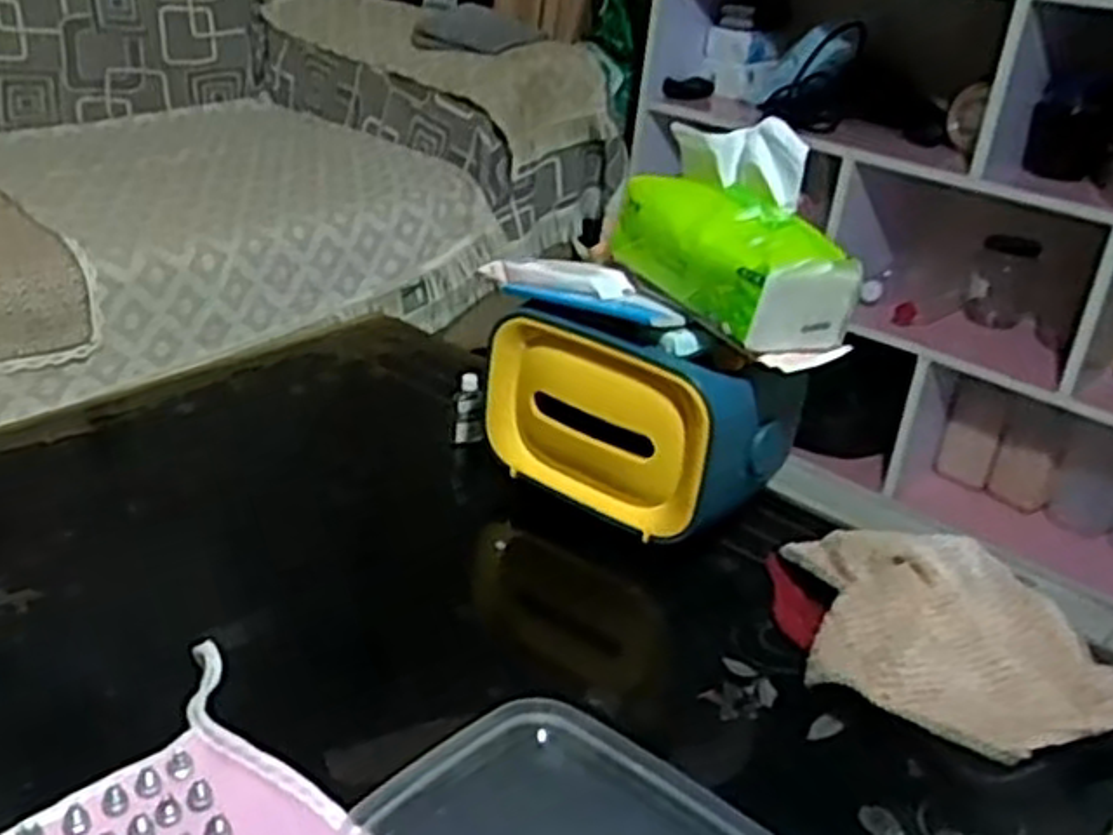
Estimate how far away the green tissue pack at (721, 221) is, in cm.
75.9
